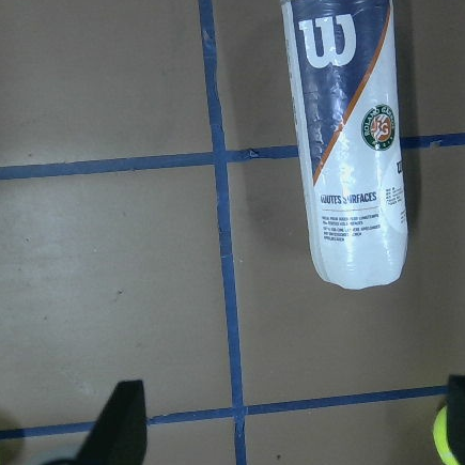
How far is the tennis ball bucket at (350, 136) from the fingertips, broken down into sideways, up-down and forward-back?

5.1cm right, 9.2cm up, 18.1cm forward

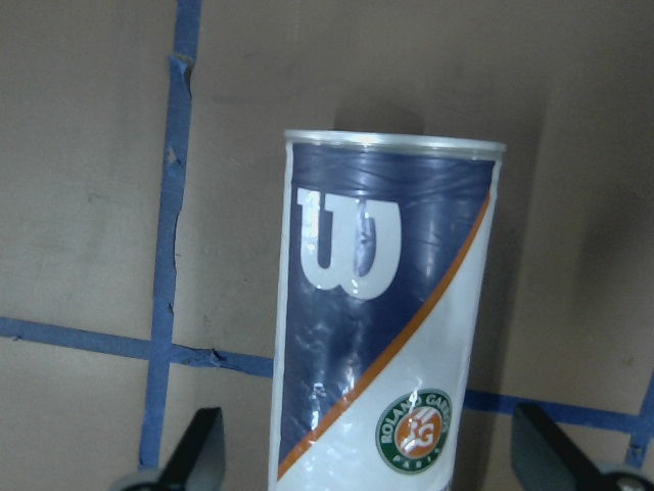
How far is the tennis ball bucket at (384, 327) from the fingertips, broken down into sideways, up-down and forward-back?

0.5cm right, 3.4cm up, 1.0cm back

